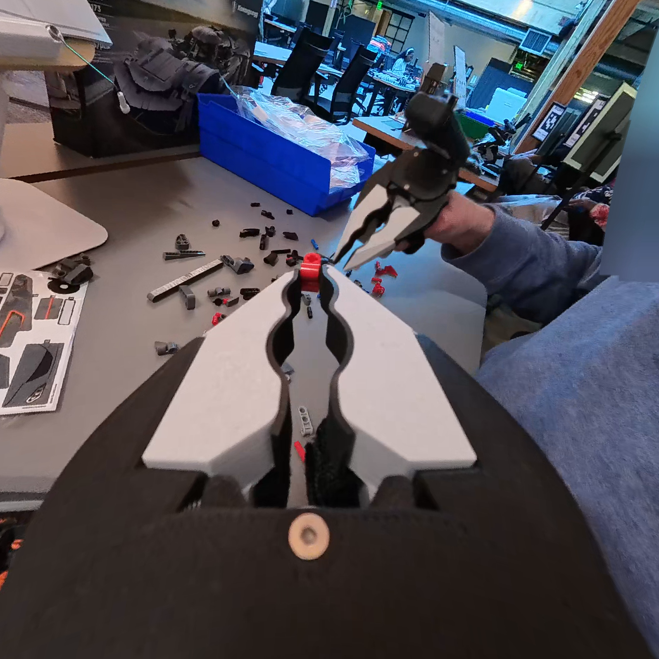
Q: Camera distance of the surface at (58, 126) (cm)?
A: 44.6 cm.
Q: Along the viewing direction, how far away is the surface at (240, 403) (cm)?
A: 7.5 cm.
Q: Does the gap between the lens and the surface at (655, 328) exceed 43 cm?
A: No.
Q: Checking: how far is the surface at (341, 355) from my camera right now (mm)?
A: 100 mm.
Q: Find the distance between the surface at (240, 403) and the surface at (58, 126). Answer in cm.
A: 61.8 cm.
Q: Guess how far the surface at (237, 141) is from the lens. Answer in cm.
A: 54.9 cm.
